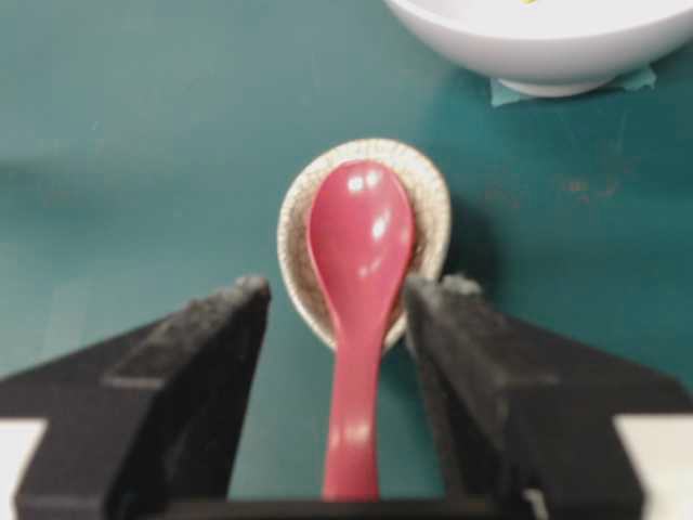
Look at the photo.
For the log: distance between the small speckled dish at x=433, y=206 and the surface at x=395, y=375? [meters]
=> 0.061 metres
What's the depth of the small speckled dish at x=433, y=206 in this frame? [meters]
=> 0.251 metres
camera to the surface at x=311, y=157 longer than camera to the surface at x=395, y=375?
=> yes
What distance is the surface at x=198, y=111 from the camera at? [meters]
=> 0.346 metres
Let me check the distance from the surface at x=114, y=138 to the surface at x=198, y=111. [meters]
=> 0.044 metres
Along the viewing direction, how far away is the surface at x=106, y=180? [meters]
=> 0.333 metres
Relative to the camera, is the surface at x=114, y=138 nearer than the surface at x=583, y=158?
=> no
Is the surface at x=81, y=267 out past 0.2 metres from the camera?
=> yes
